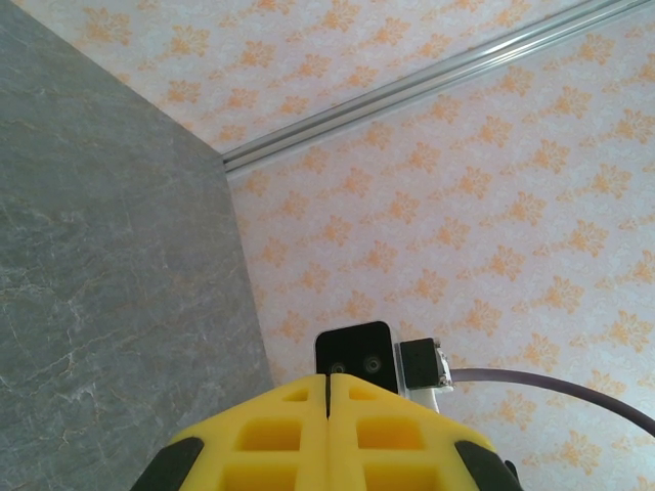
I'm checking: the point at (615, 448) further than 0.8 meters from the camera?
No

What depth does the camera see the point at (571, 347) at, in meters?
Around 0.590 meters.

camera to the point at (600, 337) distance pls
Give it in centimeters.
Roughly 58.1 centimeters.

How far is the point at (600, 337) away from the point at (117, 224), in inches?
I'd say 26.0 inches.

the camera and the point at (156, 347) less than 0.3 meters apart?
No

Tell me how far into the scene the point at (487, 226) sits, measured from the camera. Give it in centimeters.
Its depth is about 65.0 centimeters.

